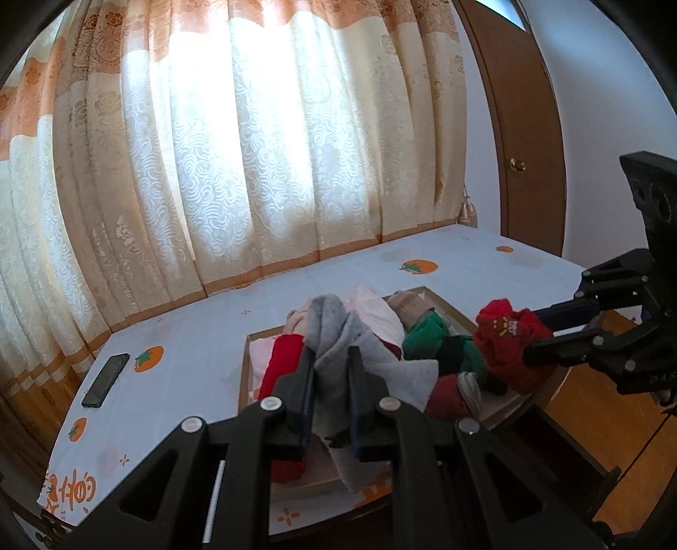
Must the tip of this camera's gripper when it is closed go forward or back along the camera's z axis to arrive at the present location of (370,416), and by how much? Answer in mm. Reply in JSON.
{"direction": "back", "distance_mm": 62}

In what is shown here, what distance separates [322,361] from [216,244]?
50.1 cm

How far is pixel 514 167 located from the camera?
76.9 centimetres

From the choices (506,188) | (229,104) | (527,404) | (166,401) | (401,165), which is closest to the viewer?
(527,404)

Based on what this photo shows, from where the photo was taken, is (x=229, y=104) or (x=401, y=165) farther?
(x=401, y=165)

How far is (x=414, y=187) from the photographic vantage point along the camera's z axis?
1.990 feet

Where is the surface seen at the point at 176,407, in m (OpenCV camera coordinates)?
(-0.199, 0.154, 0.267)

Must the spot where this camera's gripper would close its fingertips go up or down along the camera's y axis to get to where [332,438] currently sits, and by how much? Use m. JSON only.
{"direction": "down", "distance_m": 0.031}

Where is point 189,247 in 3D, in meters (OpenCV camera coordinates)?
(-0.314, -0.093, 0.513)

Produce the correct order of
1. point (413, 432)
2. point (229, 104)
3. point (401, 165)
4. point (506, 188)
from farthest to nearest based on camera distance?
point (506, 188), point (401, 165), point (229, 104), point (413, 432)

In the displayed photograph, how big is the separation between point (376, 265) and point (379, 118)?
348 millimetres

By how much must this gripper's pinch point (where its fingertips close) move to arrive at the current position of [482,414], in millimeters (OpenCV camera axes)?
(143, 83, 61)

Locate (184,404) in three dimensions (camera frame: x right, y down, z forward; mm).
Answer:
(-188, 149, 272)

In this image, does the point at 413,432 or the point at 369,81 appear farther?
the point at 369,81

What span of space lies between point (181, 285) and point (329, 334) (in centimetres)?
54.4

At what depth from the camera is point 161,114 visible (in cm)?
36.1

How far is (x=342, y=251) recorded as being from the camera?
2.100 feet

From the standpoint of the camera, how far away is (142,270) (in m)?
0.474

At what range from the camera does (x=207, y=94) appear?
365 millimetres

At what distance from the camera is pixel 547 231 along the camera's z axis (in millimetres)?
994

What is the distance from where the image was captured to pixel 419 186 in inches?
24.38

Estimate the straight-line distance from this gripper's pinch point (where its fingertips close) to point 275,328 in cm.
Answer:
23.9

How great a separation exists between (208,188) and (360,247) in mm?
392

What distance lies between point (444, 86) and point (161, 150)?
0.714 m

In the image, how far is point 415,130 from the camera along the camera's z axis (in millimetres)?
533

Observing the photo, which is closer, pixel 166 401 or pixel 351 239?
pixel 166 401

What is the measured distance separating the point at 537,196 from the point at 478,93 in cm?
58.4
